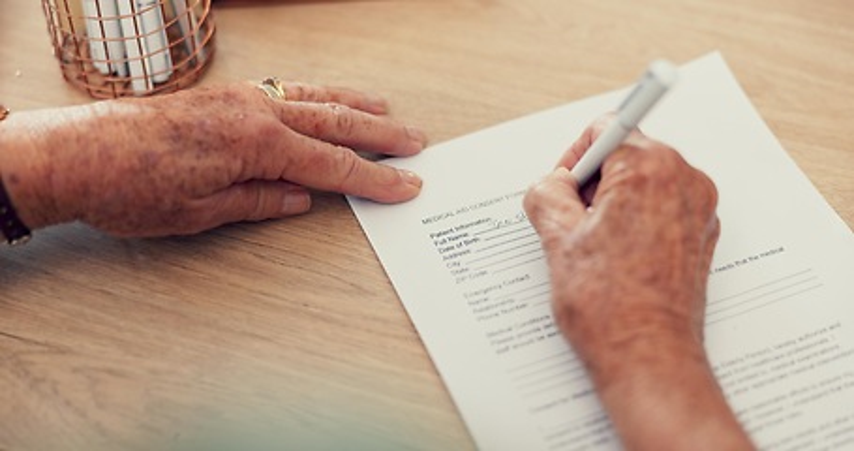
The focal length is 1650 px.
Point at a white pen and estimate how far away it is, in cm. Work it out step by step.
Pixel: (625, 119)
Edge pixels: (577, 181), (671, 64)
Span in pixels = sqrt((671 - 577)^2 + (181 - 64)^2) = 150 px
Actual span: about 9.0 cm
Depth = focal length * actual span / span in pixels = 1650 * 9.0 / 150 = 99.0 cm
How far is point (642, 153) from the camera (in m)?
1.047
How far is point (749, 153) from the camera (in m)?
1.153
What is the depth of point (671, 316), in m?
1.006
